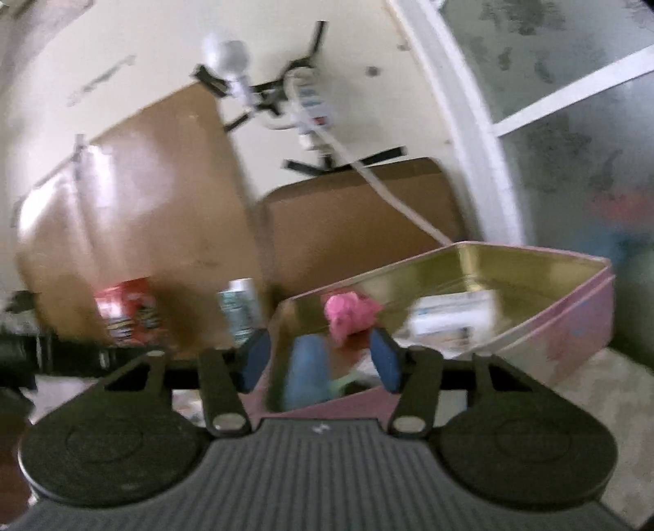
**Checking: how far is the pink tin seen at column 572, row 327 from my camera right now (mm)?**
147 millimeters

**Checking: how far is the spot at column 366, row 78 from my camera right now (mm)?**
507 millimeters

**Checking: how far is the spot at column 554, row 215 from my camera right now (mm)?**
343 millimeters

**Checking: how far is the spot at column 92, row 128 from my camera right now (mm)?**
535 millimeters

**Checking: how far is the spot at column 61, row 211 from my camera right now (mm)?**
558 millimeters

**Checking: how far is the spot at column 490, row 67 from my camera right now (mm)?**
353 millimeters

